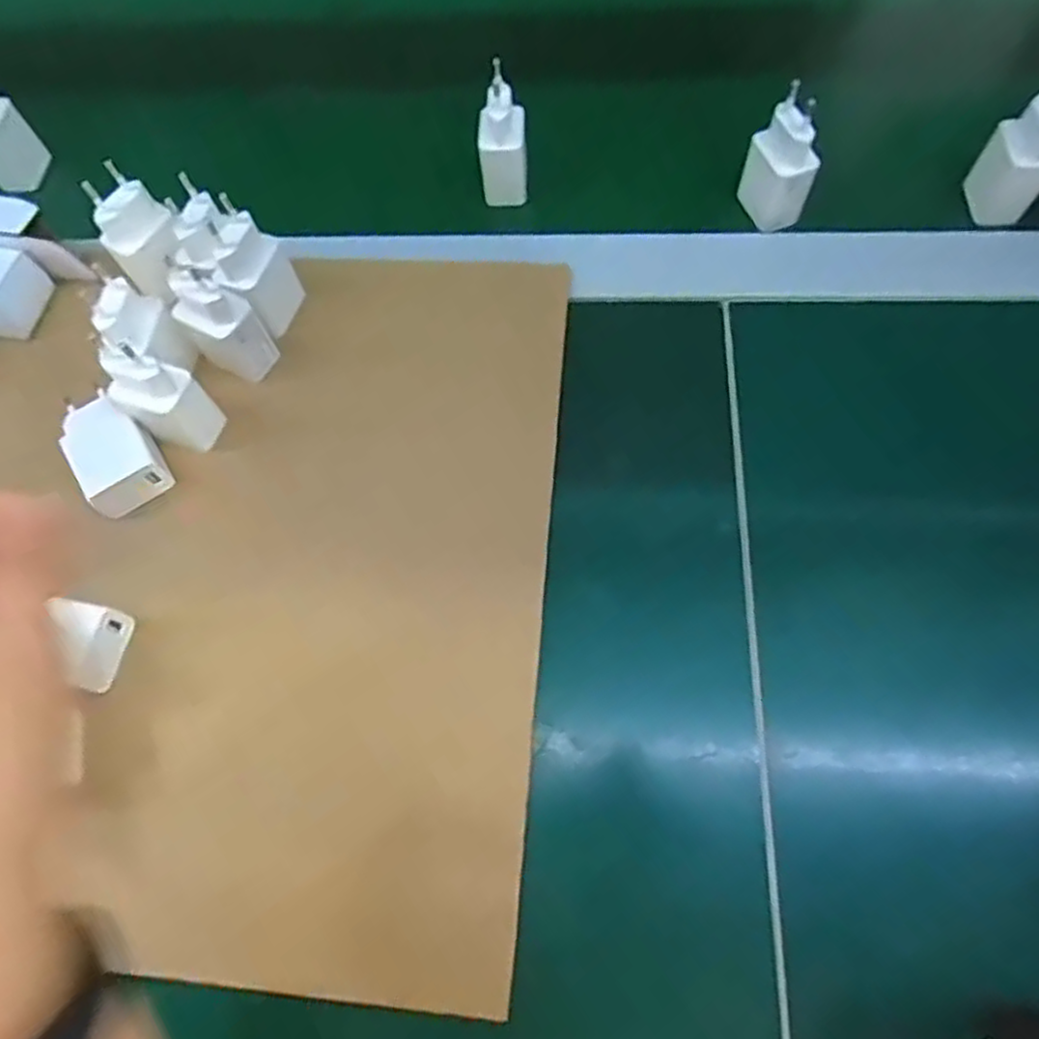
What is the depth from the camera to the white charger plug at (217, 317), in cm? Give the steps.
Edge pixels: (175, 266), (261, 380)
Physical size parallel to the image plane ~ 7.9 cm
Size in the image = sqrt((261 - 175)**2 + (380 - 266)**2) = 143 px
Focal length ~ 700 px
Distance from the camera = focal length * physical size / size in the image = 700 * 7.9 / 143 = 38.7 cm
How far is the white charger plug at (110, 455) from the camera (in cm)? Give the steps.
Edge pixels: (70, 405), (127, 515)
Physical size parallel to the image plane ~ 6.8 cm
Size in the image = sqrt((127 - 70)**2 + (515 - 405)**2) = 124 px
Distance from the camera = focal length * physical size / size in the image = 700 * 6.8 / 124 = 38.4 cm
